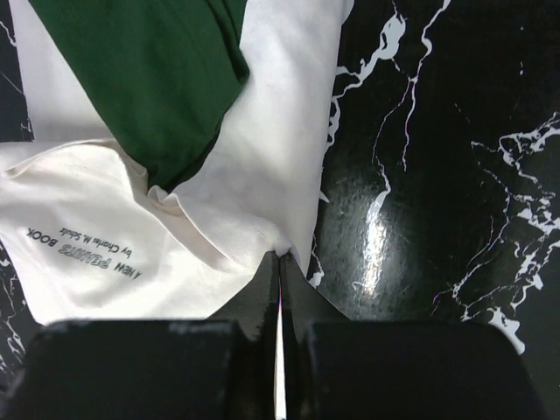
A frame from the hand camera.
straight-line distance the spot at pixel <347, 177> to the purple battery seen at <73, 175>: Not in the image.
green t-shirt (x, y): <141, 79>
